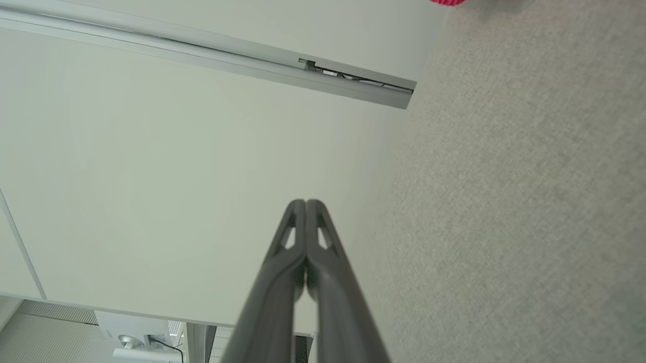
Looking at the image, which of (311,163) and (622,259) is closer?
(622,259)

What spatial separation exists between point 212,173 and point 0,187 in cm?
61.2

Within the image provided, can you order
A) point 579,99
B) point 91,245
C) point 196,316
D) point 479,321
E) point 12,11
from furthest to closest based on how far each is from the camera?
point 196,316 > point 91,245 > point 12,11 > point 479,321 > point 579,99

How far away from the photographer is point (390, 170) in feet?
1.361

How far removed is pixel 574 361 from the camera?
0.143m

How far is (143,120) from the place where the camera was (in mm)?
711

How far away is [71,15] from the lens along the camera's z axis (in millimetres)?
586

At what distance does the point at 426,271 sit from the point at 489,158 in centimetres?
10.8

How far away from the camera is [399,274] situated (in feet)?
1.036

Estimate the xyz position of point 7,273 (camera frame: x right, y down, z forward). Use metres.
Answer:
(-1.097, 0.320, 0.977)

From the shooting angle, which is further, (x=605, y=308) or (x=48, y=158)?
(x=48, y=158)

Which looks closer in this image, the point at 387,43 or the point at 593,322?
the point at 593,322

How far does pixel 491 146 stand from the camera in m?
0.223

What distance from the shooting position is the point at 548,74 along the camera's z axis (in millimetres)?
188

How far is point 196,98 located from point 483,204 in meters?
0.648

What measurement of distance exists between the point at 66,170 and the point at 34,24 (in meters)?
0.362

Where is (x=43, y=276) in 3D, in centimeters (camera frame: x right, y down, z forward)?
(-98.2, 33.3, 100.5)

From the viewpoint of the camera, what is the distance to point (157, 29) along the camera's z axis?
2.007 feet

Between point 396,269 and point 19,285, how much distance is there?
1381 mm

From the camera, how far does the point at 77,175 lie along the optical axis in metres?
0.786

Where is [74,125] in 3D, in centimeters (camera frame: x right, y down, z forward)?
(-59.9, -13.5, 71.0)

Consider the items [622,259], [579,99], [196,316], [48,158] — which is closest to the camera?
[622,259]

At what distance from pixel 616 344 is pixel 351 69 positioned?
0.628m
